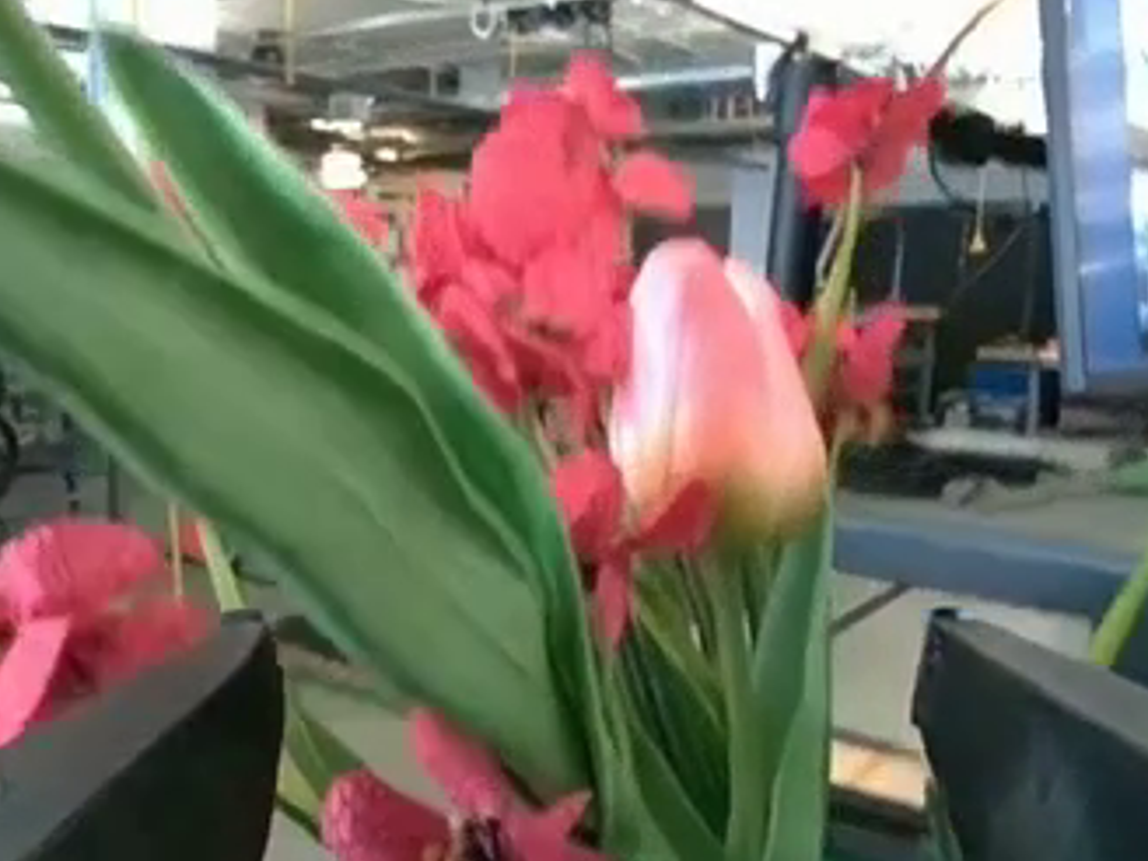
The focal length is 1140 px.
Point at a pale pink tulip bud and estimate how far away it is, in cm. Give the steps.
Position in the image: (712, 390)
Endpoints: (612, 405), (802, 373)
Span in the image = √((802 - 612)² + (405 - 373)²) = 193 px
True span ≈ 2.7 cm
Depth = focal length · true span / span in the image = 1140 · 2.7 / 193 = 15.9 cm
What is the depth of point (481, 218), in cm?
17.8
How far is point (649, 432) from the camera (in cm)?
15.7
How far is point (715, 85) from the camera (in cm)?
500.3
